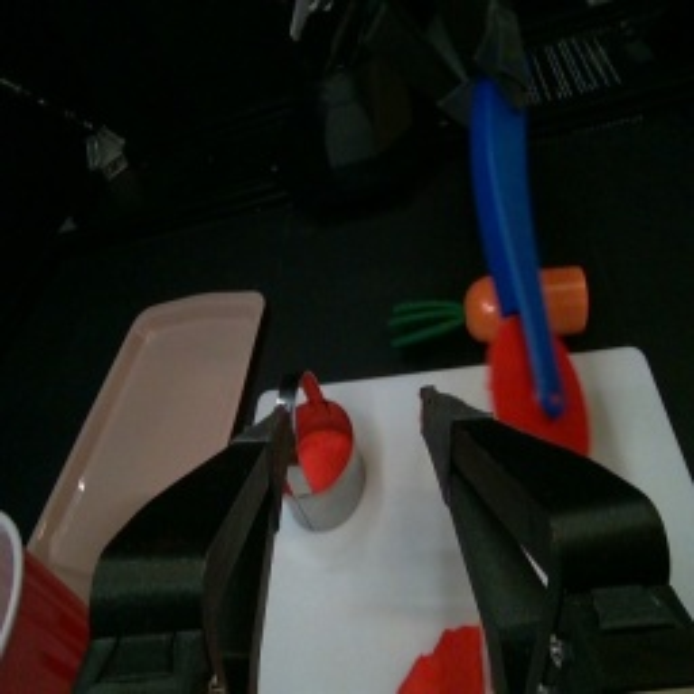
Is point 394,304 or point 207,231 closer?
point 394,304

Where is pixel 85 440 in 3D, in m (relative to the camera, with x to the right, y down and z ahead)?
(-0.223, 0.057, 0.357)

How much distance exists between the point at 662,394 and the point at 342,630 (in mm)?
217

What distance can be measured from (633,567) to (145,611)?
3.22 inches

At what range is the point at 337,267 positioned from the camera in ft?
1.30

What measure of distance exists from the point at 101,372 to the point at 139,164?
0.33 metres

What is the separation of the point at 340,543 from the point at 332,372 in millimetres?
106

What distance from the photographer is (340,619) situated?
238mm

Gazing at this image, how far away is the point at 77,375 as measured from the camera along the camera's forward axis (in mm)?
425

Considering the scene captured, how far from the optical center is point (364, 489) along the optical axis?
0.28 meters

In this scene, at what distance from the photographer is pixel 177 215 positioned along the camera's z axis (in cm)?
51.8

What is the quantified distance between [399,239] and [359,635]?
25.5 centimetres

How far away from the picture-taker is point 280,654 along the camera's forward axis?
0.24 meters

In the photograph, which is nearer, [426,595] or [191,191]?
[426,595]

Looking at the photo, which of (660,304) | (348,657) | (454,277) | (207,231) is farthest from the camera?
(207,231)

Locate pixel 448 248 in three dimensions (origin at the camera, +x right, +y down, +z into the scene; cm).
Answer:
(8.7, -6.7, 37.0)

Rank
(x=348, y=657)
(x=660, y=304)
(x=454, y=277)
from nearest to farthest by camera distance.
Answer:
(x=348, y=657), (x=660, y=304), (x=454, y=277)

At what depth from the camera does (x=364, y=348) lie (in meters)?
0.34

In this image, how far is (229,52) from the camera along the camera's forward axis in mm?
585

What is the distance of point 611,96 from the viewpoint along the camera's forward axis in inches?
15.92

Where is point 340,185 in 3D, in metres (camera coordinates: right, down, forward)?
(-0.008, -0.125, 0.430)

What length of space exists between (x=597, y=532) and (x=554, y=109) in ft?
1.41
